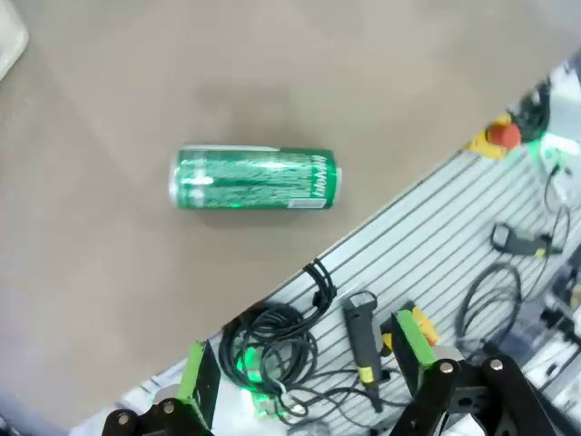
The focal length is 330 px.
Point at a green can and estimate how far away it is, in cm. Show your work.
Pixel: (211, 176)
Edge pixels: (255, 146), (255, 208)
Size in pixels = 208 - 146 = 62 px
Real size ≈ 4.7 cm
Distance from the camera = focal length · real size / size in pixels = 330 · 4.7 / 62 = 25.0 cm
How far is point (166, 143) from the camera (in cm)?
25.8
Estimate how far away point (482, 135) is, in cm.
40.3
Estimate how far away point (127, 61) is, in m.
0.228
